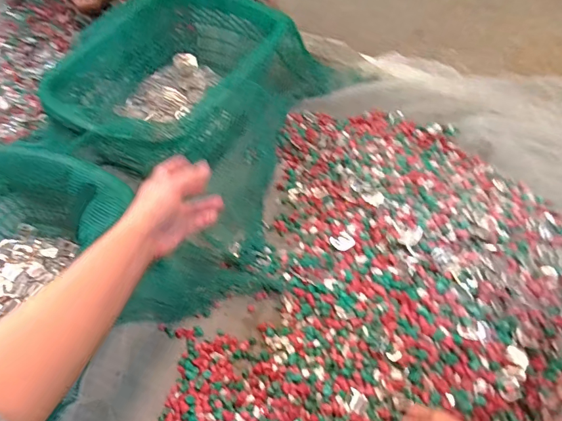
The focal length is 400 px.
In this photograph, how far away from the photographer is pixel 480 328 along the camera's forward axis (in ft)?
1.954

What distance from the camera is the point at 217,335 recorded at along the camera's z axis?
0.622 meters

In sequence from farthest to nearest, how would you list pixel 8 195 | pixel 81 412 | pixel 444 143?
pixel 444 143
pixel 8 195
pixel 81 412

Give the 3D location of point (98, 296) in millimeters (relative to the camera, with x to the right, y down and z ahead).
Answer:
(-163, 77, 334)

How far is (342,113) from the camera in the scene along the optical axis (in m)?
0.943

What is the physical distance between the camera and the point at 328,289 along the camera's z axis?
0.650m

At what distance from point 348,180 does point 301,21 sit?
0.894 metres

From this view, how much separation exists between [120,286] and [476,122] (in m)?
0.823

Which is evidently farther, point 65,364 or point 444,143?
point 444,143

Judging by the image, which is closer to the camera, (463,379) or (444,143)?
(463,379)

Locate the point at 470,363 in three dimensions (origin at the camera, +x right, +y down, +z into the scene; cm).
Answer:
(26.3, 21.8, 57.6)

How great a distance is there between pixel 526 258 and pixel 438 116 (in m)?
0.388

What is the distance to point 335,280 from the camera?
661 mm

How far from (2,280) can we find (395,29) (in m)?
1.417

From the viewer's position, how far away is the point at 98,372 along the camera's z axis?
1.812ft

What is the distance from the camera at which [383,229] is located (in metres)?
0.702

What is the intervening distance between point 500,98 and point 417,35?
0.600 metres

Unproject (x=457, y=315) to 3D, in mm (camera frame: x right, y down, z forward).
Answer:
(252, 154, 597)

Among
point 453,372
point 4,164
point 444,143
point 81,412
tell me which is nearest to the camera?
point 81,412

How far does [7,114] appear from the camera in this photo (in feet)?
2.876

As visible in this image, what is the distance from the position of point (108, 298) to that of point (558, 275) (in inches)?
26.48

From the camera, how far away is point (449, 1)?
5.240 ft
